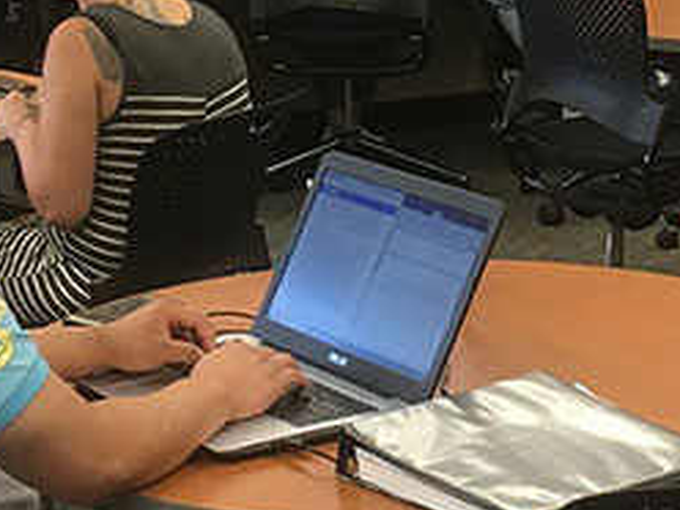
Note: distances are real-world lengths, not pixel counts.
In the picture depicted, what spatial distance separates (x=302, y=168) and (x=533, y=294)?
4.01m

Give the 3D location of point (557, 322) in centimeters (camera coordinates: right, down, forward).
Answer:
(24, 7, 279)

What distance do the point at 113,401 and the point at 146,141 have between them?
1402 millimetres

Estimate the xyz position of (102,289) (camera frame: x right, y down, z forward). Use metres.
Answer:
(-0.34, 0.05, 3.65)

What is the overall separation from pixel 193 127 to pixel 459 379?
3.80ft

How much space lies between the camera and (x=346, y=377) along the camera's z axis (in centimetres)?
253

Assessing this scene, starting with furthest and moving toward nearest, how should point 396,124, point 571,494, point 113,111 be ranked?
point 396,124 → point 113,111 → point 571,494

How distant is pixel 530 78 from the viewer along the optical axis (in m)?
5.13

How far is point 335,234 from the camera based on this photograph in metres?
2.58

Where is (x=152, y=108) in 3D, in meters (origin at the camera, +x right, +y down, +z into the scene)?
(-0.27, -0.21, 3.67)

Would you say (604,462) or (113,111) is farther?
(113,111)

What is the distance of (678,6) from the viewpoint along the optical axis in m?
5.16

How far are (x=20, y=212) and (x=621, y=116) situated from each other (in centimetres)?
115

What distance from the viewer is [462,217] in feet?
7.97

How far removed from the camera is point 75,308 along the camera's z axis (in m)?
3.56

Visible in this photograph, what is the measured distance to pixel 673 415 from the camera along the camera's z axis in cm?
245

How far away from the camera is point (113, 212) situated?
12.0 feet

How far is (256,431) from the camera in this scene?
237 cm

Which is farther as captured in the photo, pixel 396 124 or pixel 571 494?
pixel 396 124

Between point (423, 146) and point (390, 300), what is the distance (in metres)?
5.05

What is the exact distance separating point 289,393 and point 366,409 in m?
0.08

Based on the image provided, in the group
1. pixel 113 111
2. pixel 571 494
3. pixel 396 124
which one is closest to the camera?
pixel 571 494
